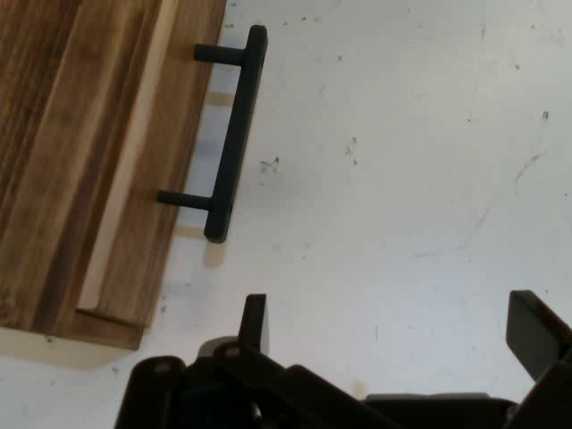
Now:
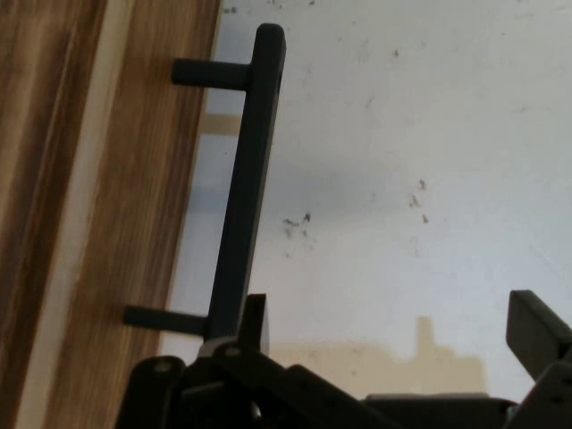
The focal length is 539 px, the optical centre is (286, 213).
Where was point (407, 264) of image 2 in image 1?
[342, 191]
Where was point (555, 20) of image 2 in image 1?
[444, 41]
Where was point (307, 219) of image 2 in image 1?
[276, 161]
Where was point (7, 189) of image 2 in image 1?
[105, 93]
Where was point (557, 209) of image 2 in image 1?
[439, 158]
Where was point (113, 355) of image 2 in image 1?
[148, 219]
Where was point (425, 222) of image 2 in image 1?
[355, 164]
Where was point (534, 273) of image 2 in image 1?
[423, 196]
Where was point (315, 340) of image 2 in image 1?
[278, 239]
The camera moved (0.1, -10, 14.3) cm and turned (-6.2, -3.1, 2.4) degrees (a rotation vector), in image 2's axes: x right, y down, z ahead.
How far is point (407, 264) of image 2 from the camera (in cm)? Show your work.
Same point in image 1: (342, 191)
Lens distortion: small
Without the rotation = (342, 191) rotated by (6.2, 3.1, -2.4) degrees = (370, 129)
Parallax in y = 129 - 264 = -135 px
Pixels from centre = 129 - 213 = -84 px
Depth = (focal length * move down - pixels from centre * move ahead) / parallax = (539 * (-10) - (-84) * 14.3) / (-135) = (-5390 - (-1201.2)) / (-135) = -4188.8 / (-135) = 31.0 cm
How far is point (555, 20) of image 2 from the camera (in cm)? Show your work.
Same point in image 1: (444, 41)
Lens distortion: small
Without the rotation = (444, 41) rotated by (6.2, 3.1, -2.4) degrees = (475, -37)
Parallax in x = 475 - 555 = -80 px
Pixels from centre = 475 - 286 = 189 px
Depth = (focal length * move right - pixels from centre * move ahead) / parallax = (539 * 0.1 - 189 * 14.3) / (-80) = (53.9 - 2702.7) / (-80) = -2648.8 / (-80) = 33.1 cm
